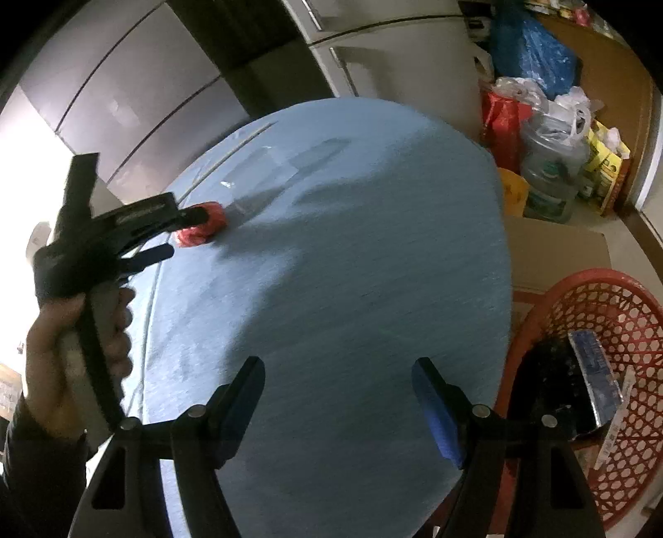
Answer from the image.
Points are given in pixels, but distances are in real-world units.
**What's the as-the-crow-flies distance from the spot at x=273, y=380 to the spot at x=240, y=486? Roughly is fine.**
approximately 82mm

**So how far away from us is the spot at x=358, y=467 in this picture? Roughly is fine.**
approximately 111mm

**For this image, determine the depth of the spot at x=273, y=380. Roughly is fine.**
approximately 156mm

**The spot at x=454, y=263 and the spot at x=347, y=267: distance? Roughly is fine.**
approximately 73mm

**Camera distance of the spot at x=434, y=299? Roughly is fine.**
approximately 141mm

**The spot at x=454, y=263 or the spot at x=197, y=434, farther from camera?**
the spot at x=454, y=263

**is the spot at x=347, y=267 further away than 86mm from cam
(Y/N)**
Y

